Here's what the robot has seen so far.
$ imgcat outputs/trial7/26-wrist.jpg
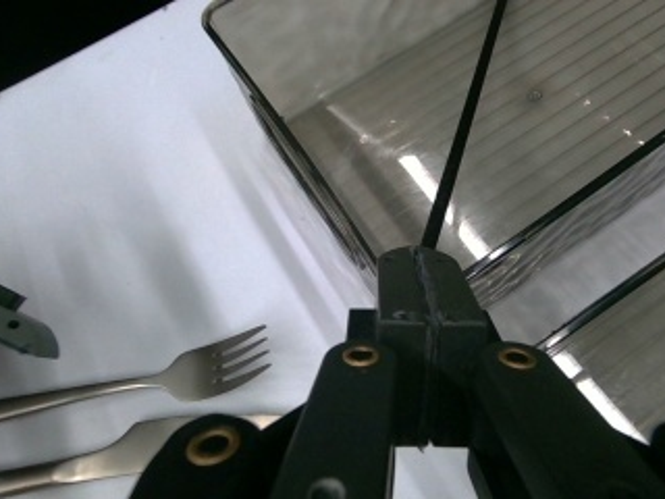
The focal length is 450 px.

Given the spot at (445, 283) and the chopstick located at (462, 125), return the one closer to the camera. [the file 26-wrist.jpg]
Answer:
spot at (445, 283)
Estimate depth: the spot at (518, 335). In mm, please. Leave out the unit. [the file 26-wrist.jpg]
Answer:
186
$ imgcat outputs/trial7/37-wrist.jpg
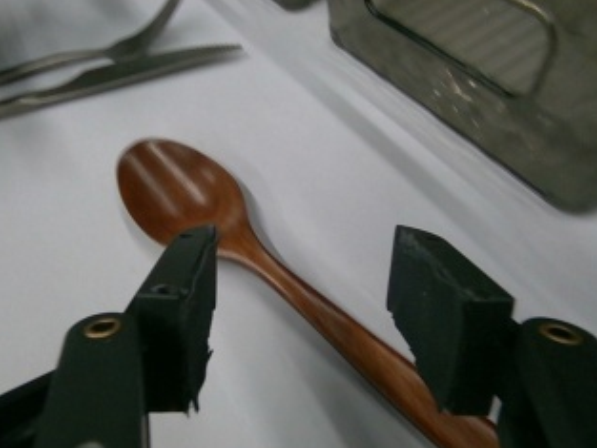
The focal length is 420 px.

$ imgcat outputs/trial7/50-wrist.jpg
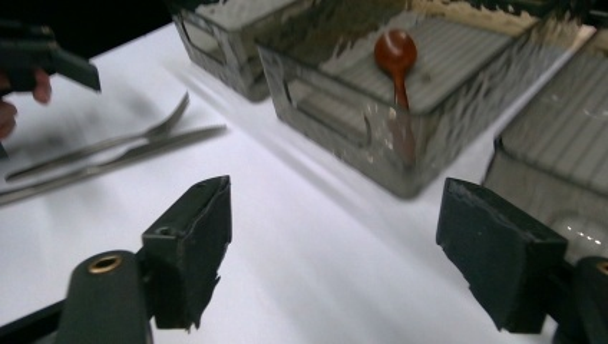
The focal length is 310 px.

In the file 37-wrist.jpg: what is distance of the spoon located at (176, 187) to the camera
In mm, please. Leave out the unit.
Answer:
160
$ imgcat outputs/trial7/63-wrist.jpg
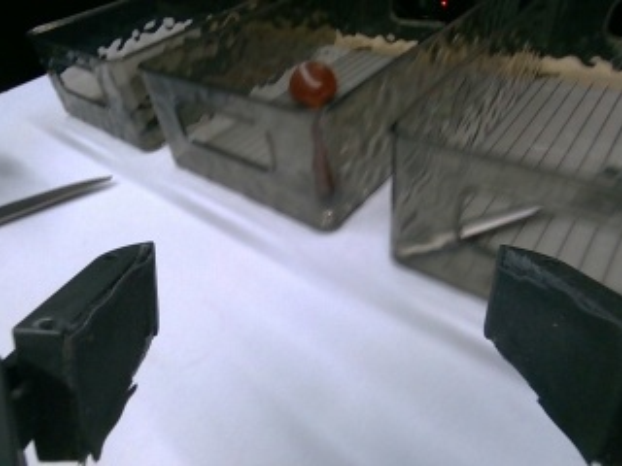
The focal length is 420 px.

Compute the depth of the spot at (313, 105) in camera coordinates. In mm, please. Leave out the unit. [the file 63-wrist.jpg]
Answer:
340
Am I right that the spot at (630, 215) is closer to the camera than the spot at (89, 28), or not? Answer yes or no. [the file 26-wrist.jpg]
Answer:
yes
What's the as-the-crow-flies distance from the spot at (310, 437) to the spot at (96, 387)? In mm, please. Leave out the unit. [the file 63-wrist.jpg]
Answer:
115
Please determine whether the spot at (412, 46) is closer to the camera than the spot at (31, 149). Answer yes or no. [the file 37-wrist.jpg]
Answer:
yes
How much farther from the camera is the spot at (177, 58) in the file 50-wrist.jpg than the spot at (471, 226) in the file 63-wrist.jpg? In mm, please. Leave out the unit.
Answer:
179
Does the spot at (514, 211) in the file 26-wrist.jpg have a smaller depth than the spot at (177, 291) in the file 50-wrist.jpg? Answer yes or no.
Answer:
no
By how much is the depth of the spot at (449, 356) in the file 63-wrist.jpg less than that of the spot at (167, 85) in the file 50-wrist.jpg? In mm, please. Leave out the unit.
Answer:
188
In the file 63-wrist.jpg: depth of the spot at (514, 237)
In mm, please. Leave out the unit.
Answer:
227
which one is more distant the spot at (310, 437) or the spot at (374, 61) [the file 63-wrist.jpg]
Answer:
spot at (374, 61)
